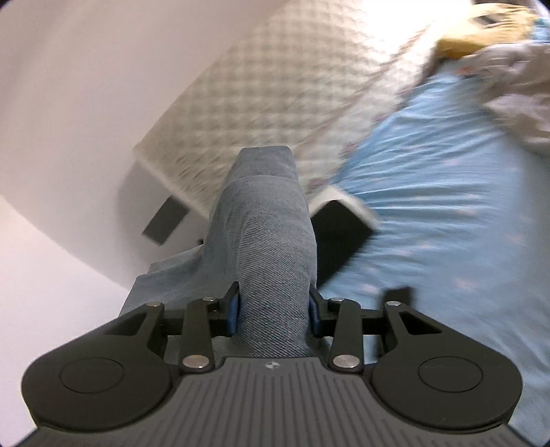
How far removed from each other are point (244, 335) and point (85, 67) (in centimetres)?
82.9

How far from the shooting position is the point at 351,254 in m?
0.572

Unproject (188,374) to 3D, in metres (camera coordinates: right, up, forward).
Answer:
(-0.021, -0.036, 0.050)

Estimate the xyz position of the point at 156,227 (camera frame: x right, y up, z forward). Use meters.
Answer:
(-0.387, -0.014, 0.774)

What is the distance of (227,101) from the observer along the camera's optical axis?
2.071 feet

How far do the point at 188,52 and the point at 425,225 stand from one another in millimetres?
767

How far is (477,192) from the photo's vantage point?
40.9cm

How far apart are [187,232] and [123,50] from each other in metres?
0.630

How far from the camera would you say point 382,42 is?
615 millimetres

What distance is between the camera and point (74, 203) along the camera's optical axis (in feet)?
2.065

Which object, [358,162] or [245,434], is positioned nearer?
[245,434]

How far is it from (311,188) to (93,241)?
2.476ft

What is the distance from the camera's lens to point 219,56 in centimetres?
62.3

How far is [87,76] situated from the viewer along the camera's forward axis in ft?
1.627

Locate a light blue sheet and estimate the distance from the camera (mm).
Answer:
(447, 206), 452 mm

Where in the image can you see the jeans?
[265,234]

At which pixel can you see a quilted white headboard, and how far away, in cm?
(275, 86), 64.1 cm

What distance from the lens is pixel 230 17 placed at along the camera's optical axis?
1.912 ft

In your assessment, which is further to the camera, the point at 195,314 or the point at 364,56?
the point at 364,56

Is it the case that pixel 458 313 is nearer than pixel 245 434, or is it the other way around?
pixel 245 434
